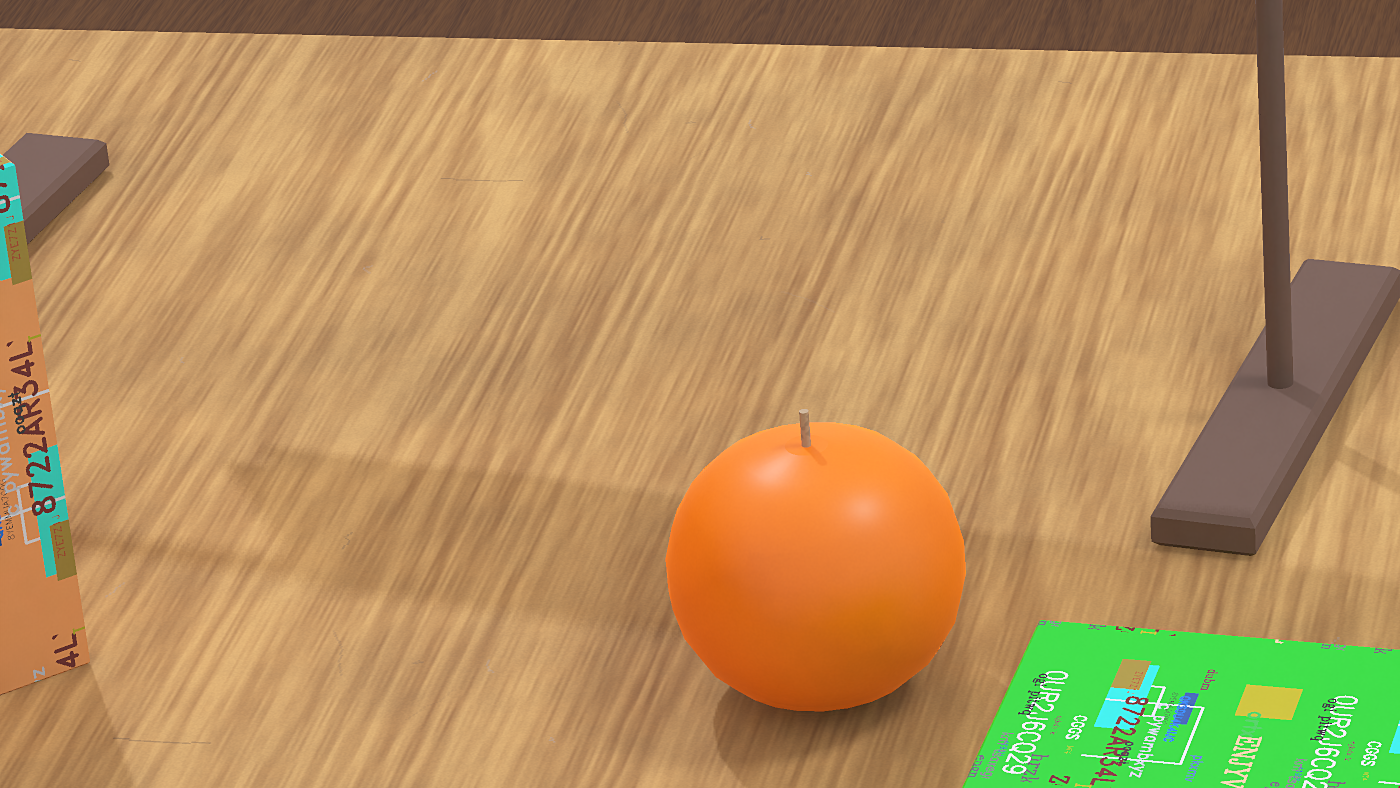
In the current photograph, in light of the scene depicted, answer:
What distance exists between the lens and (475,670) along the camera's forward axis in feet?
4.826

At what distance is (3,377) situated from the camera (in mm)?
1441

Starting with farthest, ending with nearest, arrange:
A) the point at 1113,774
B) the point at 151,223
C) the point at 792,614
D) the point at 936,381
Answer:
the point at 151,223 > the point at 936,381 > the point at 792,614 > the point at 1113,774

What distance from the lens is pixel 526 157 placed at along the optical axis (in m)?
1.757

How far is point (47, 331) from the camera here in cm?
167.2

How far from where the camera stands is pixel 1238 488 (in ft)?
4.930

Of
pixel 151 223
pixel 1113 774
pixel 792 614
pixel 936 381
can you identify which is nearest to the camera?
pixel 1113 774

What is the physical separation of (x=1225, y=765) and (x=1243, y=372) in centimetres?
28.0

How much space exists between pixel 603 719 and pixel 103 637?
6.03 inches

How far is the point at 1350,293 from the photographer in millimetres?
1601

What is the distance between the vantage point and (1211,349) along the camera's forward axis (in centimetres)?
160.2

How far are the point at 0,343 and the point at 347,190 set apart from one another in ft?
1.054

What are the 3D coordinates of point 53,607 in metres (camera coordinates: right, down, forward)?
(-0.177, 0.058, 1.476)

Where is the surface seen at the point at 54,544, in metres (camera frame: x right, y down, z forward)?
(-0.175, 0.041, 1.469)

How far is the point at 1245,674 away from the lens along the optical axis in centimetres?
133.8

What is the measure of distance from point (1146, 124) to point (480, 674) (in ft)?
1.240

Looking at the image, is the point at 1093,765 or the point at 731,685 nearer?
the point at 1093,765

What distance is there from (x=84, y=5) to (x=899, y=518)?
274.5 centimetres

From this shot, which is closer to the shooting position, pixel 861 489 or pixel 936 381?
pixel 861 489

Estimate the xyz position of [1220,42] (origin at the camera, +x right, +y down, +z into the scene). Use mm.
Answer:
(372, -251, 3862)

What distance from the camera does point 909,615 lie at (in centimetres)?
140.5

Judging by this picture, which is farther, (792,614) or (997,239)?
(997,239)

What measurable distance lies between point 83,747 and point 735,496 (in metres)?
0.193
